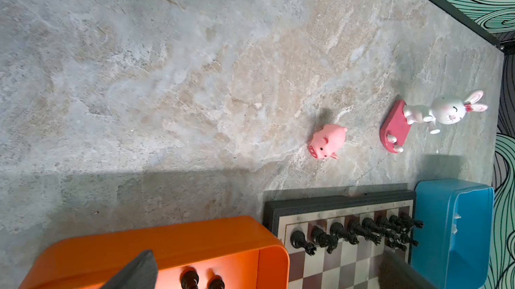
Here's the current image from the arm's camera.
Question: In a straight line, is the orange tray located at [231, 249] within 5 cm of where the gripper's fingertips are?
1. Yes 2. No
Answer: 2

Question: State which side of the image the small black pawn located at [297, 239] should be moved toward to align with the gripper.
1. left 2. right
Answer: 1

